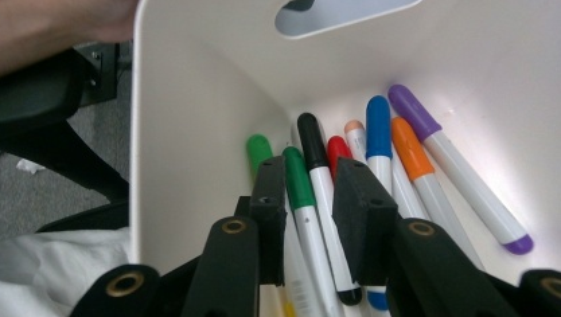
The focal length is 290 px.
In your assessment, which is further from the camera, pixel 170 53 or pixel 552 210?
pixel 552 210

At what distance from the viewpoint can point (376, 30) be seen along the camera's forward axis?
0.550 feet

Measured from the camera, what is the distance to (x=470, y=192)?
19.1 centimetres

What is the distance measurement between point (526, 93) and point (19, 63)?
384 millimetres

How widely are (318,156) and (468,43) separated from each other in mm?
116

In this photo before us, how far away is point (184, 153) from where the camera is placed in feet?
0.36

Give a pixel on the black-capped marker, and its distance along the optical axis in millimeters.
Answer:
(312, 141), 207 millimeters

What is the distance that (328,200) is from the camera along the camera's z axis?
0.626 ft

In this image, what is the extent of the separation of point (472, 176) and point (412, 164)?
40 mm

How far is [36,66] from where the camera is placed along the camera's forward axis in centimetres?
26.8

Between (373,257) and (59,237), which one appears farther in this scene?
(59,237)

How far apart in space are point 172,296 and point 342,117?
0.621ft

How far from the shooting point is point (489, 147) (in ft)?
0.65

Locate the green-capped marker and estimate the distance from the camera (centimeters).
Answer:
(299, 179), 20.1 centimeters

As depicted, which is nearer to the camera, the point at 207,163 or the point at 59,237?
the point at 207,163

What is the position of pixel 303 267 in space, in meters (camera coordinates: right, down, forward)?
(0.014, 0.069, 0.184)

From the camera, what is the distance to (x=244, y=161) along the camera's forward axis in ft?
0.59

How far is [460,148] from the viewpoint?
0.679ft

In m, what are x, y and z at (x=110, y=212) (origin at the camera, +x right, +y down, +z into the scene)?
(-0.260, 0.084, 0.447)
